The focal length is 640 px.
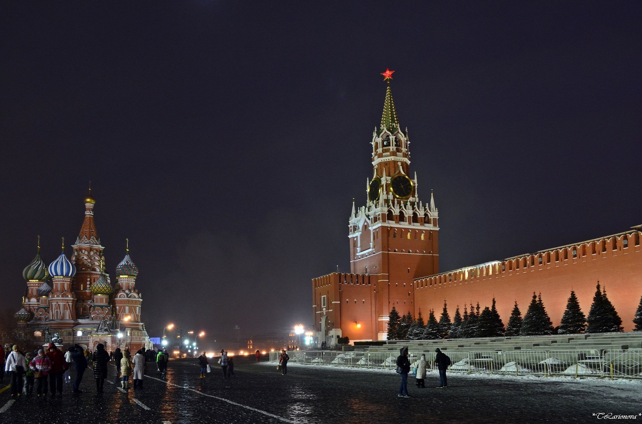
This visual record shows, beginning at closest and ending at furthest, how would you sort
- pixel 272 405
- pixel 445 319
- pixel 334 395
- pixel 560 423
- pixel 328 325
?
pixel 560 423, pixel 272 405, pixel 334 395, pixel 445 319, pixel 328 325

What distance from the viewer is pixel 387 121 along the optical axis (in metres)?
60.1

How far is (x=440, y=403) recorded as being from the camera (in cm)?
1145

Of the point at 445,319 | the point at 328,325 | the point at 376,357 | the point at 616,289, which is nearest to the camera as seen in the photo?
the point at 376,357

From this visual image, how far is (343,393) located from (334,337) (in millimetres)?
37134

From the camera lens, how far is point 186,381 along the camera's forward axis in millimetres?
19553

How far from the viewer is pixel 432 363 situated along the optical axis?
75.5ft

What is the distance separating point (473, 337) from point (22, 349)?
42101 millimetres

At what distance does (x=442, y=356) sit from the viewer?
1540cm

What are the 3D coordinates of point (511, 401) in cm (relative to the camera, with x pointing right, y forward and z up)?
(347, 1159, -346)

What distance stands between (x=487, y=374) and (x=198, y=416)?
11.7m

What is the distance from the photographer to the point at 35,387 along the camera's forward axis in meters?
18.1

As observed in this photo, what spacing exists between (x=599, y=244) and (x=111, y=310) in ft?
172

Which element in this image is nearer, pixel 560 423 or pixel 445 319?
pixel 560 423

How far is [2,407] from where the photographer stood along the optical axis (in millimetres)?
11633

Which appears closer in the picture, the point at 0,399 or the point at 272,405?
the point at 272,405

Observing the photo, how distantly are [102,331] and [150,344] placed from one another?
8219mm

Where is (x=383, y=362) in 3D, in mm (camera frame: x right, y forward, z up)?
(2492, 25340, -5992)

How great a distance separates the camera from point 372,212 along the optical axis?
55.5 metres

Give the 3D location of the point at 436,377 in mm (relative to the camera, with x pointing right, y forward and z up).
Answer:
(3383, 18670, -4871)

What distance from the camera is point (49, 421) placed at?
31.1 ft

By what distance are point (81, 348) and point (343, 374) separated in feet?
32.0

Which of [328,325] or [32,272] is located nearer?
[328,325]
